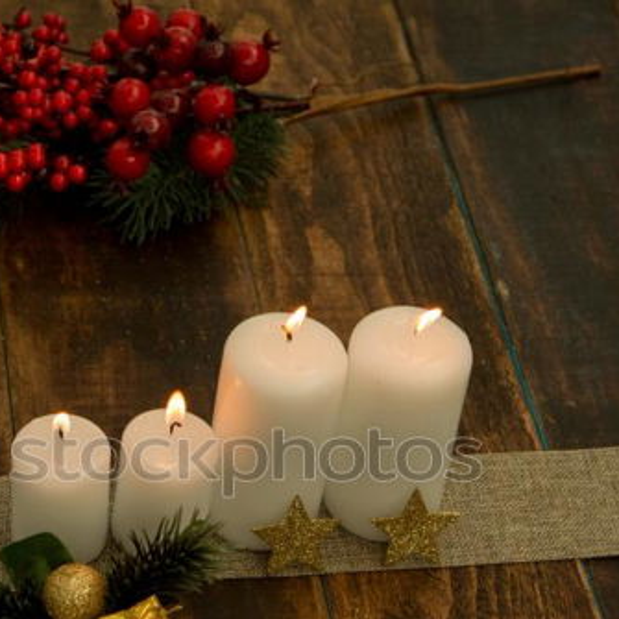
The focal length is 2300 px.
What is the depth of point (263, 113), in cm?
128.1
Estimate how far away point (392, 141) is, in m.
1.348
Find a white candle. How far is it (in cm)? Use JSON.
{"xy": [274, 420], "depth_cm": 107.4}
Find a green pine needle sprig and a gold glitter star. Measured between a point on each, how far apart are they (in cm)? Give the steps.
Green pine needle sprig: at (191, 187), depth ≈ 125.5 cm
Gold glitter star: at (296, 538), depth ≈ 111.5 cm
Gap across the image ≈ 19.4 cm
Depth gap = 125.5 - 111.5 = 14.0 cm
Total distance = √(gap across the image² + depth gap²) = √(19.4² + 14.0²) = 23.9 cm
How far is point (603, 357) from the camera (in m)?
1.250
